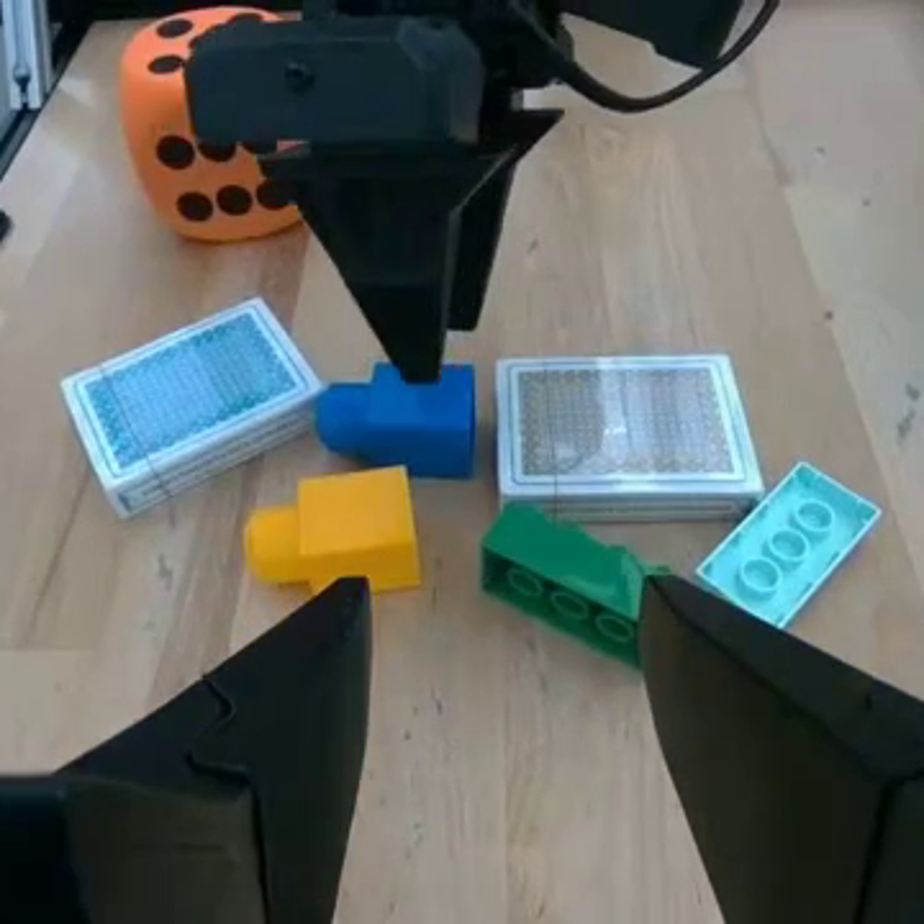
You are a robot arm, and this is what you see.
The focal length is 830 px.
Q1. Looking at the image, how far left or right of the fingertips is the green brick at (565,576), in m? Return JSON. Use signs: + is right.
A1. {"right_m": 0.033}

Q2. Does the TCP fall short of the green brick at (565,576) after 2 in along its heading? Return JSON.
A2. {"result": true}

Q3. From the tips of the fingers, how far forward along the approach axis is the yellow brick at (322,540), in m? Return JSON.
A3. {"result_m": 0.149}

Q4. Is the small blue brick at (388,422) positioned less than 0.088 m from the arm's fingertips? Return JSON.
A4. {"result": false}

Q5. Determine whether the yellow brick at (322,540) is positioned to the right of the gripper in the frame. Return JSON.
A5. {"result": false}

